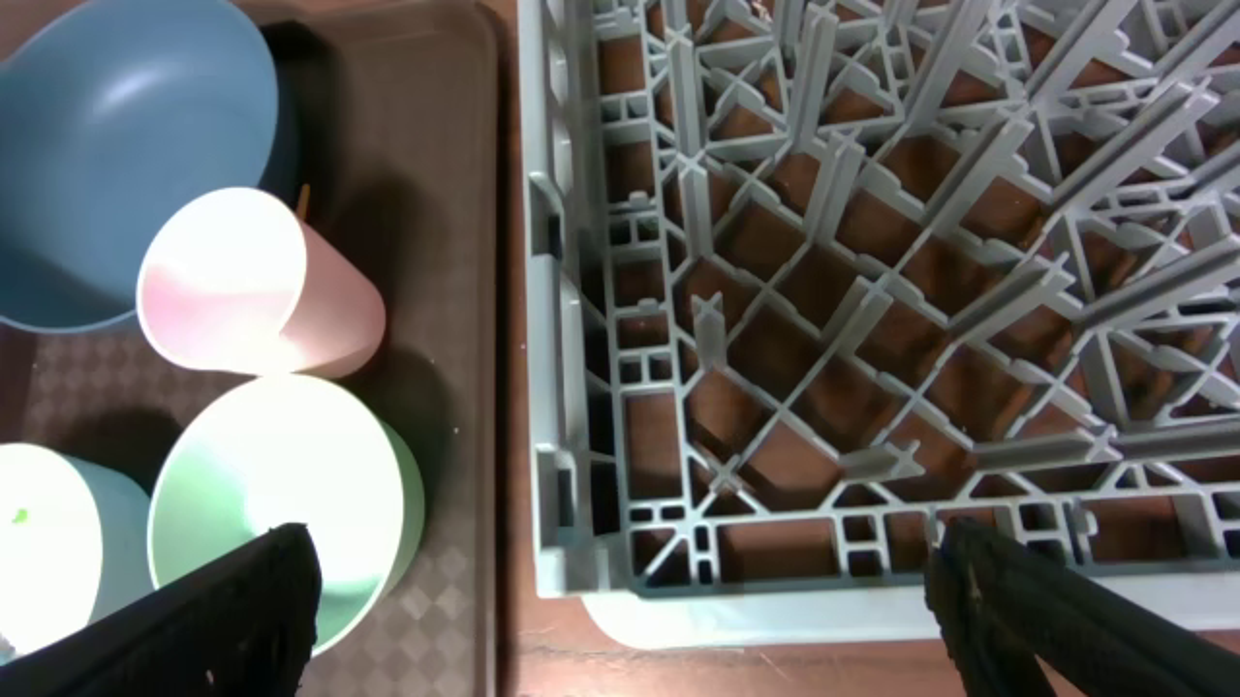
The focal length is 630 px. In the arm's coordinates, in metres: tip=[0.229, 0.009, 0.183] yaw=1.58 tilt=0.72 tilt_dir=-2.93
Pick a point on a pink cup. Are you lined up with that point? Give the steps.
Pink cup: at (260, 306)
Spot straight below the gripper: (690, 540)
Gap right in the picture ≈ -0.189 m
Gap up in the picture ≈ 0.101 m
Picture right, in the arm's axes = (cos(yaw), sin(yaw)) = (cos(1.58), sin(1.58)) = (-0.009, 1.000)
Picture up, in the arm's axes = (-sin(yaw), cos(yaw)) = (-1.000, -0.009)
Move = gap right * picture right + gap up * picture up = -0.189 * (-0.009, 1.000) + 0.101 * (-1.000, -0.009) = (-0.099, -0.190) m
New position = tip + move = (0.229, 0.009) + (-0.099, -0.190) = (0.130, -0.181) m
Distance to move = sqrt((-0.099)^2 + (-0.190)^2) = 0.214 m
Lined up (within 0.02 m)? 0.214 >= 0.02, so no
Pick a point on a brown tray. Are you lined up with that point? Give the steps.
Brown tray: at (390, 68)
Spot straight below the gripper: (690, 540)
Gap right in the picture ≈ -0.167 m
Gap up in the picture ≈ 0.261 m
Picture right, in the arm's axes = (cos(yaw), sin(yaw)) = (cos(1.58), sin(1.58)) = (-0.009, 1.000)
Picture up, in the arm's axes = (-sin(yaw), cos(yaw)) = (-1.000, -0.009)
Move = gap right * picture right + gap up * picture up = -0.167 * (-0.009, 1.000) + 0.261 * (-1.000, -0.009) = (-0.259, -0.169) m
New position = tip + move = (0.229, 0.009) + (-0.259, -0.169) = (-0.030, -0.160) m
Distance to move = sqrt((-0.259)^2 + (-0.169)^2) = 0.309 m
Lined up (within 0.02 m)? 0.309 >= 0.02, so no
